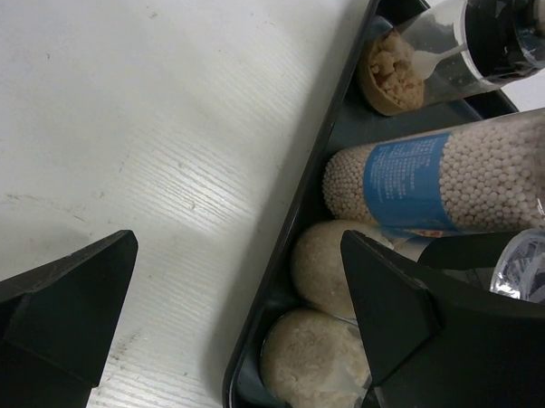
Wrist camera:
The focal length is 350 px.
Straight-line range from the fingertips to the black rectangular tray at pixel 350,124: 165 mm.
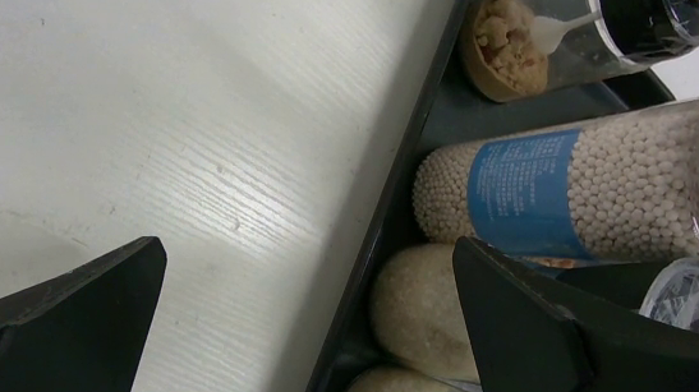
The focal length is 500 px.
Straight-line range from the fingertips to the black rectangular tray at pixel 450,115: 165 mm.
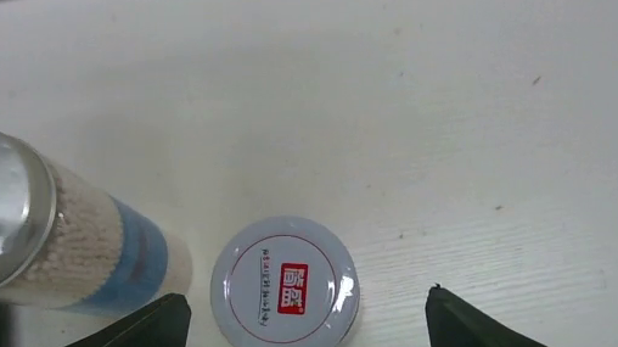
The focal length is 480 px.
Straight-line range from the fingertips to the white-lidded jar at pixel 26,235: 97 mm.
